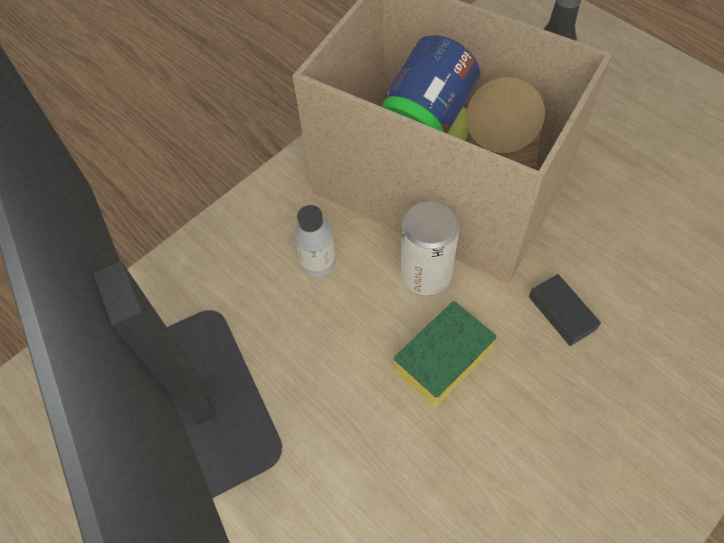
shallower of the monitor located at (119, 357) and the can located at (428, 247): the monitor
pixel (341, 9) vs pixel (518, 261) farther: pixel (341, 9)
depth reading for the sponge located at (444, 353): 775 mm
distant one of pixel (509, 167), the bottle located at (314, 242): the bottle located at (314, 242)
farther object (pixel (350, 479) | pixel (194, 140)): pixel (194, 140)
